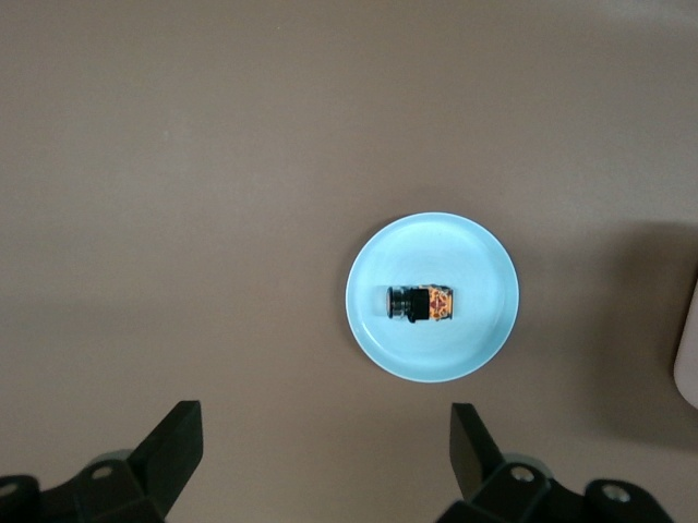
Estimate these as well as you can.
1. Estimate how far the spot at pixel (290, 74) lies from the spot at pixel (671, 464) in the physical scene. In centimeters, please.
62.0 cm
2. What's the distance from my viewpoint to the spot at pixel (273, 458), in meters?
0.493 m
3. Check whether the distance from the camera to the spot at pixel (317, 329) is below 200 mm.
No
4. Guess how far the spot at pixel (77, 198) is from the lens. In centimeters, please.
45.9 cm
